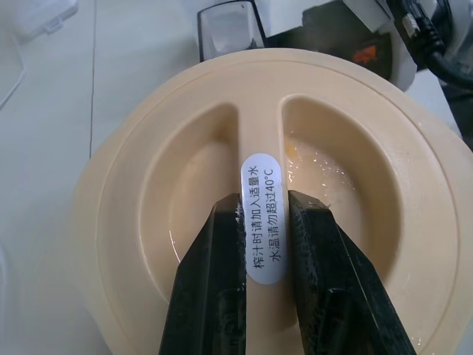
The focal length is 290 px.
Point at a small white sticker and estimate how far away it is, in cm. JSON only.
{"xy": [261, 179], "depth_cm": 9.3}
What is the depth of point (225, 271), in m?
0.06
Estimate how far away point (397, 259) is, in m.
0.09
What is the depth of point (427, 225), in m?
0.09
